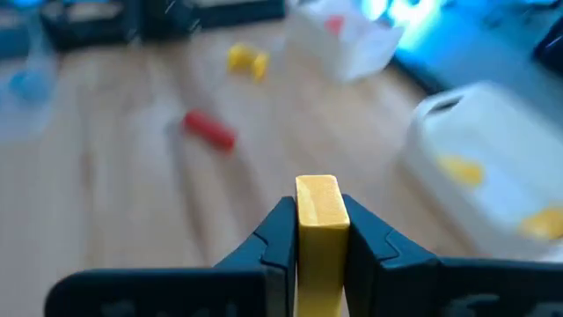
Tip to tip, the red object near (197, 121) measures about 7.9 centimeters.
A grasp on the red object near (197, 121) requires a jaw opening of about 2.9 centimeters.
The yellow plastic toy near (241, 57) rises 2.9 centimeters from the work surface.
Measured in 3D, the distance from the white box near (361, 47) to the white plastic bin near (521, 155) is 27.8 centimeters.
